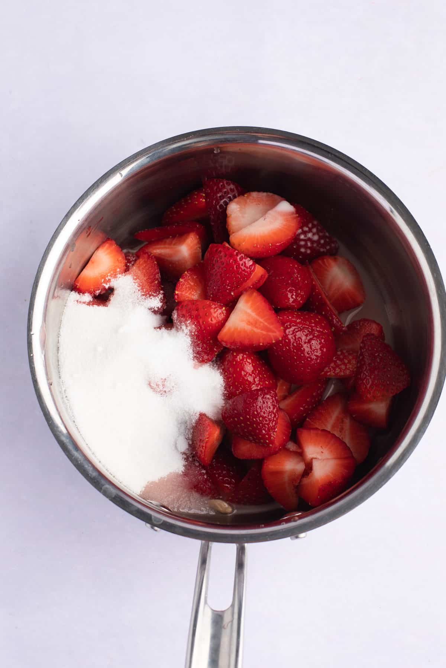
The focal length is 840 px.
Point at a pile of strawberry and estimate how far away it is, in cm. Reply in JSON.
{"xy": [264, 341], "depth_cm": 34.4}
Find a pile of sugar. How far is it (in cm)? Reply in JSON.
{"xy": [133, 385], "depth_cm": 34.2}
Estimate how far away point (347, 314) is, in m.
0.379
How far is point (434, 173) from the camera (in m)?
0.394
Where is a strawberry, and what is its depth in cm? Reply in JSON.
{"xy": [323, 465], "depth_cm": 33.5}
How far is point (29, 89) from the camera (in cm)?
39.7
